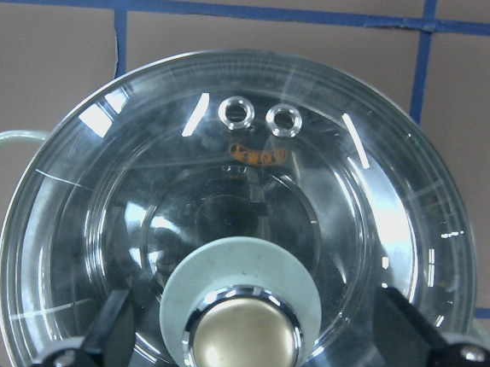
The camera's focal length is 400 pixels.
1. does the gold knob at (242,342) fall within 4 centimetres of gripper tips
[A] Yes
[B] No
[A]
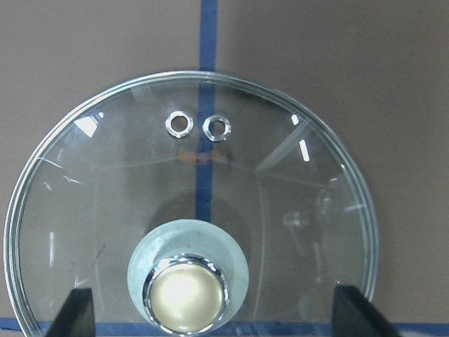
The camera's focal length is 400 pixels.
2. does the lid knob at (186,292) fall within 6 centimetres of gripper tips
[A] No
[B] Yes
[B]
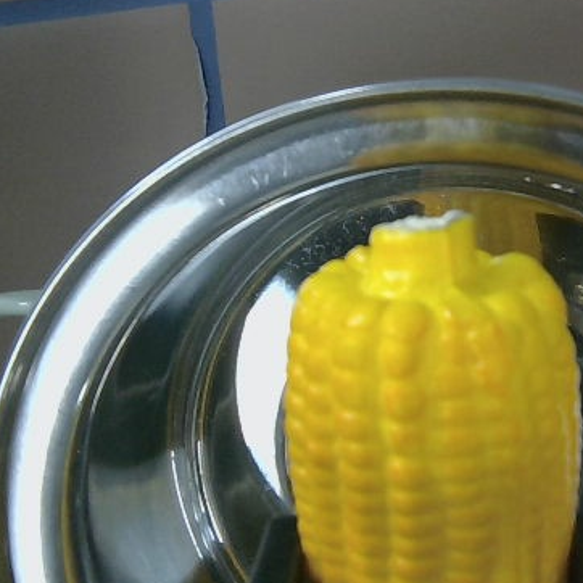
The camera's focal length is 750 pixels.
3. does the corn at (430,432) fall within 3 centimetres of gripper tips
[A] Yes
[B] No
[B]
